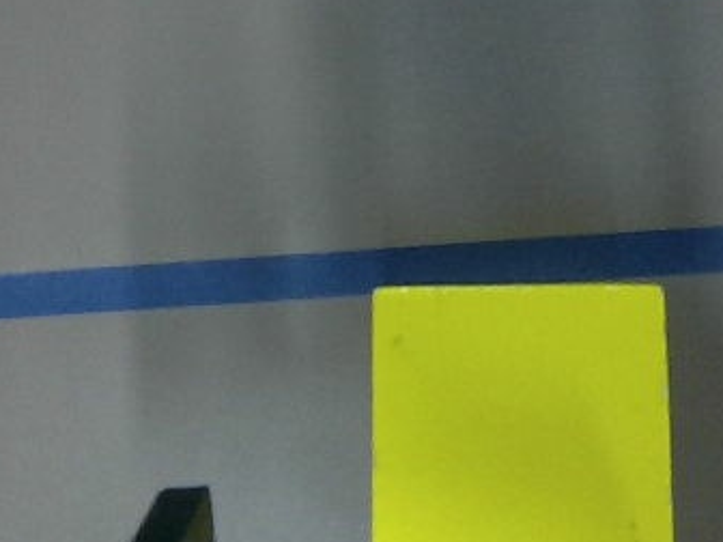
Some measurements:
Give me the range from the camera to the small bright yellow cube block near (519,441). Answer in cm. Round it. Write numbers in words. seventeen centimetres
